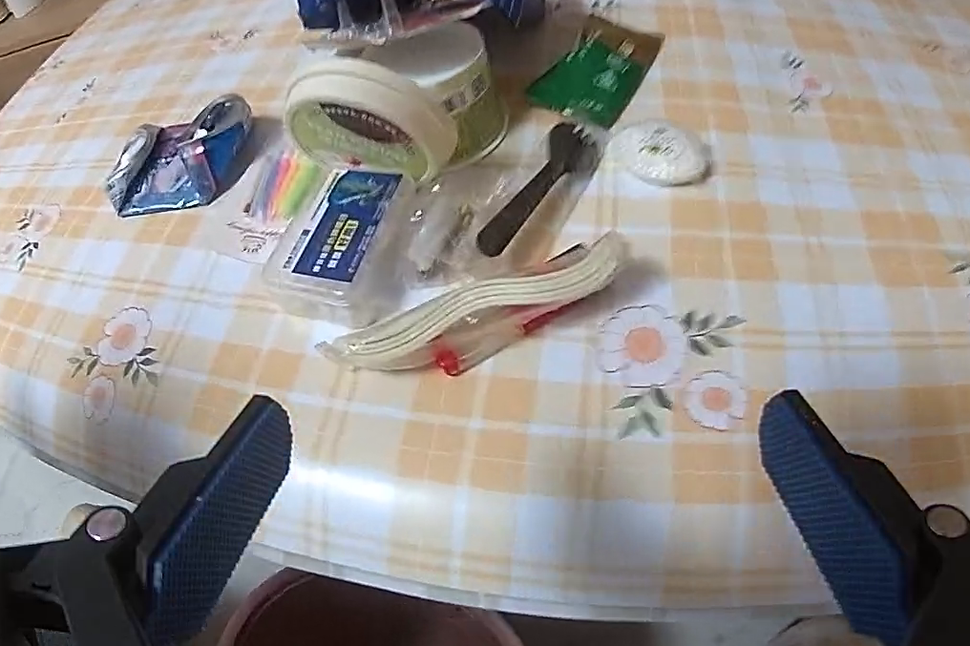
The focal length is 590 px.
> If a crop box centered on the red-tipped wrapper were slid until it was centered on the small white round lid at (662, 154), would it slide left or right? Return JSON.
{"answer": "right"}
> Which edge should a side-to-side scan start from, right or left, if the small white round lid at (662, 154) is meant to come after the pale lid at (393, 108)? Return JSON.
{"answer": "left"}
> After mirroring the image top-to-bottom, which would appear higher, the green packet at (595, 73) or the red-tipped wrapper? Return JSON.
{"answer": "the red-tipped wrapper"}
